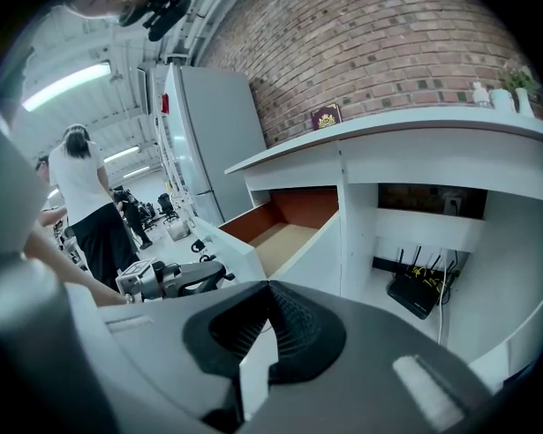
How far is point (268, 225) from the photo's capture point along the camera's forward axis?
484mm

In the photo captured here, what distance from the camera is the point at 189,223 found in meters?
2.205

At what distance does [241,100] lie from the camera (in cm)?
71.3

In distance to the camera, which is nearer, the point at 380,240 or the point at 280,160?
the point at 280,160

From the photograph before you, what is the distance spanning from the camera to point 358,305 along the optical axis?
0.201 ft

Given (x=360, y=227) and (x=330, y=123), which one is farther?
(x=330, y=123)

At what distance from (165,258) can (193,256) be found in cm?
68.1

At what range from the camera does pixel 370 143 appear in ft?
0.519

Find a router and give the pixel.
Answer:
(415,297)

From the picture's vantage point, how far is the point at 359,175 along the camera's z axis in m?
0.194

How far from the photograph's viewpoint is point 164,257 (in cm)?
171.3

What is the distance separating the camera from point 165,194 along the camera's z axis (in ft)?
14.479

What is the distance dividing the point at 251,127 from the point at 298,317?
39.58 inches

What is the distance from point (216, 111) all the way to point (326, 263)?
35.92 inches

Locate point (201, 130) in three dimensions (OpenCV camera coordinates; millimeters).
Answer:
(-377, -470, 591)

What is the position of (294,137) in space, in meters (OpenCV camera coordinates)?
(0.151, -0.521, 0.783)

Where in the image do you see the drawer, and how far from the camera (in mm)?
[282, 232], 445 mm

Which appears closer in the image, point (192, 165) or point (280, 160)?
point (280, 160)

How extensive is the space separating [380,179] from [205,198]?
75.8cm
